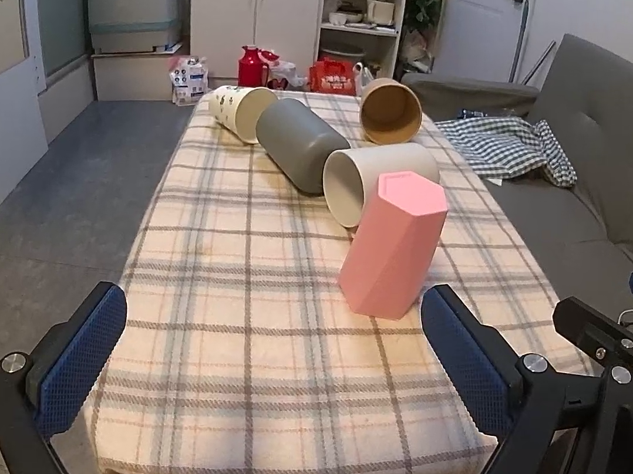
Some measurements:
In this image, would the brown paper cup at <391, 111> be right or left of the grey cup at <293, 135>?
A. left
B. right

B

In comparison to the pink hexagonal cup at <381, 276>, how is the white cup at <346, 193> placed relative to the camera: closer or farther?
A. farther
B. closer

A

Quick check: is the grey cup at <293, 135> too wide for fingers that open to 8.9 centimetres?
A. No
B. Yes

A

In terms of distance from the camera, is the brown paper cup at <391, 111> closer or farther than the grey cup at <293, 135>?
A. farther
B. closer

A

